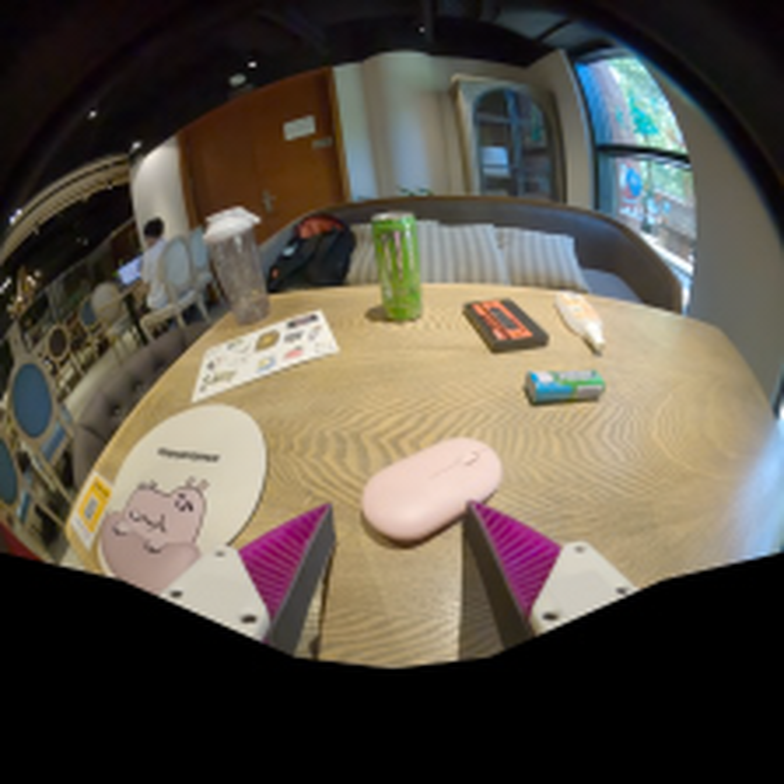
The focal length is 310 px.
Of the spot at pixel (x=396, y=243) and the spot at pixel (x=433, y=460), the spot at pixel (x=433, y=460) is lower.
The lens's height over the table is 199 millimeters.
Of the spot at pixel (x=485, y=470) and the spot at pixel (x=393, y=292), the spot at pixel (x=485, y=470) is lower.
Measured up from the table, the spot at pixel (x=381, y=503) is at 21 millimeters.
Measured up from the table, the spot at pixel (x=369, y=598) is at 0 millimeters.
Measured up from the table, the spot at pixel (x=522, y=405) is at 0 millimeters.
